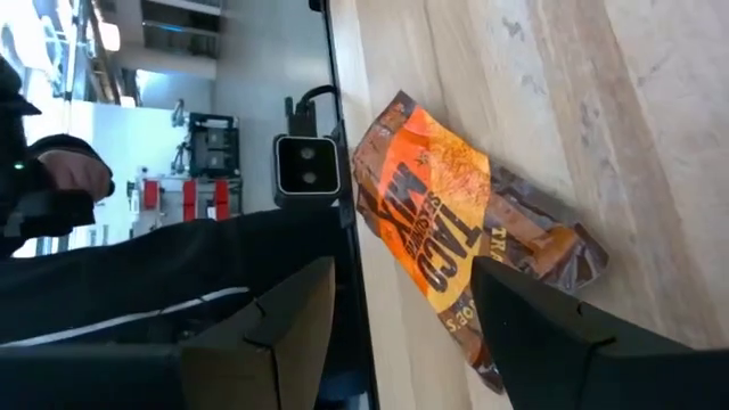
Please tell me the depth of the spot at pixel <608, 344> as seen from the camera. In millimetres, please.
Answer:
58 mm
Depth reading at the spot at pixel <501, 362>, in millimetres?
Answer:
87 mm
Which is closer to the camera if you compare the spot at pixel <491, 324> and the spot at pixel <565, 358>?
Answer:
the spot at pixel <565, 358>
